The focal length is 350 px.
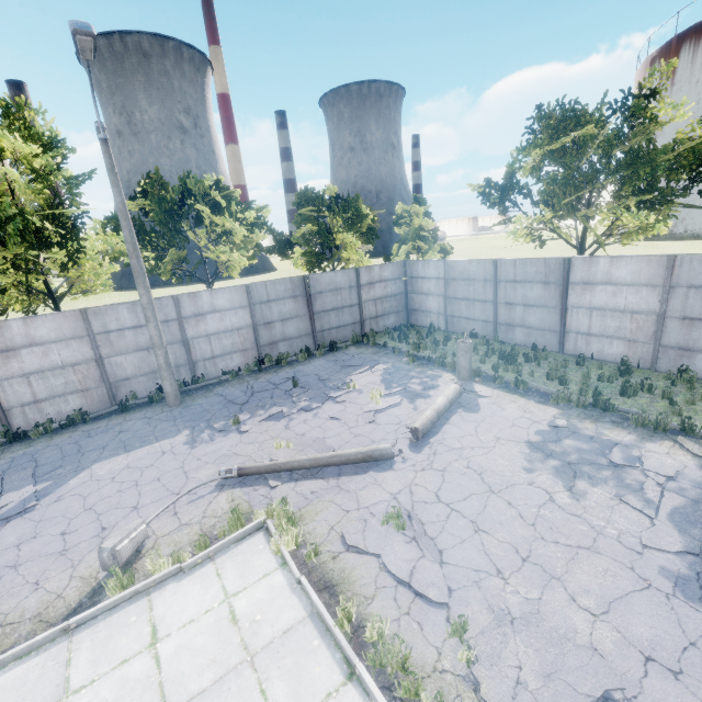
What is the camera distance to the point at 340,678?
14.0 feet

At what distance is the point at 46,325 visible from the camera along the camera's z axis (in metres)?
11.5

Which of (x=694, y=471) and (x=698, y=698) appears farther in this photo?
(x=694, y=471)

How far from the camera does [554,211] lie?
1582 cm

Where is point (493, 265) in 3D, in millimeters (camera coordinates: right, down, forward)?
(6190, -3705, 15297)

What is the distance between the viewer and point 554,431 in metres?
8.84

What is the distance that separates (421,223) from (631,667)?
758 inches

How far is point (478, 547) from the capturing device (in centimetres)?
582

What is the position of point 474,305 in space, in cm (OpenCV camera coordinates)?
(587, -216, 1669)

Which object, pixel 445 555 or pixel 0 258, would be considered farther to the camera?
pixel 0 258

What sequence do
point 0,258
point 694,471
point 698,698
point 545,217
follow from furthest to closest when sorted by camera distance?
point 545,217 > point 0,258 > point 694,471 > point 698,698

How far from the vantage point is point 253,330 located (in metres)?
15.6

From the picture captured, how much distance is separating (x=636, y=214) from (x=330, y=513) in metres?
15.3

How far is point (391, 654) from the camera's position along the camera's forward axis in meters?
4.13

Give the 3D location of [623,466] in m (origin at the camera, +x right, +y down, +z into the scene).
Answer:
(5.72, 2.43, 7.36)

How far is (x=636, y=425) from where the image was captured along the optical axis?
28.4ft

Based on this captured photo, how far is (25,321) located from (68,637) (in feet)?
33.4

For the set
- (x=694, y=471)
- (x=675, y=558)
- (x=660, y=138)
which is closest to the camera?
(x=675, y=558)

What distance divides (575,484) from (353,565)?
4692mm

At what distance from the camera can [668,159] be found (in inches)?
461

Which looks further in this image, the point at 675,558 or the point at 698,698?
the point at 675,558

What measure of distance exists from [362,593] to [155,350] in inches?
404

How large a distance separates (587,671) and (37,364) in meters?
15.4
